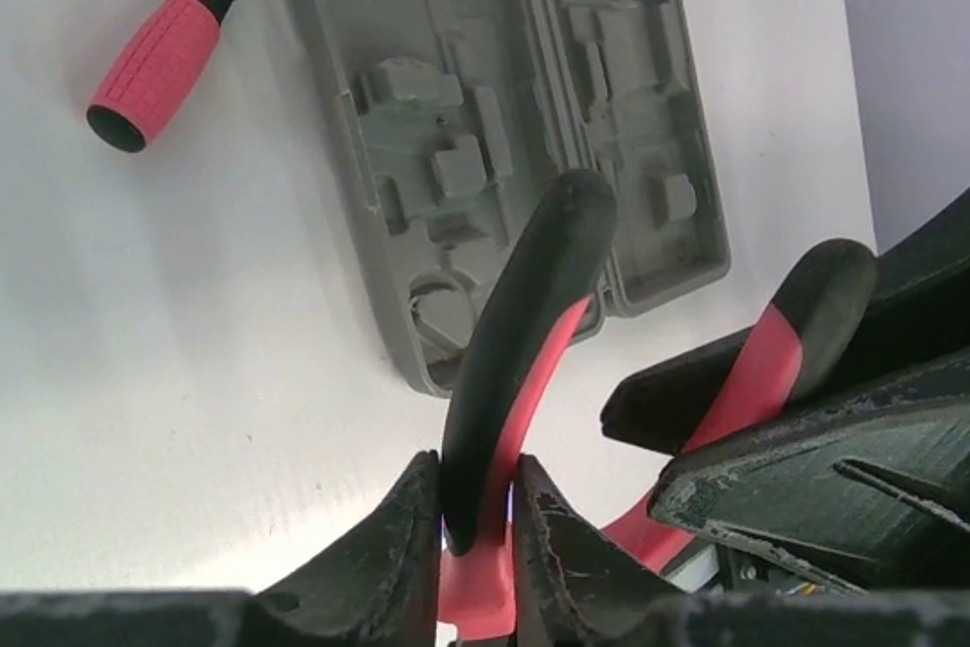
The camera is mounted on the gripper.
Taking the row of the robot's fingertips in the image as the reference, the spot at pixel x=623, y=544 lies below it.
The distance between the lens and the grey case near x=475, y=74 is 12.6 in.
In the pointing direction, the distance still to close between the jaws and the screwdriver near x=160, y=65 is 5.5 in.
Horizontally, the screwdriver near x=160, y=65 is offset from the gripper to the left.
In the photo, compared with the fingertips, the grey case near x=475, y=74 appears higher.
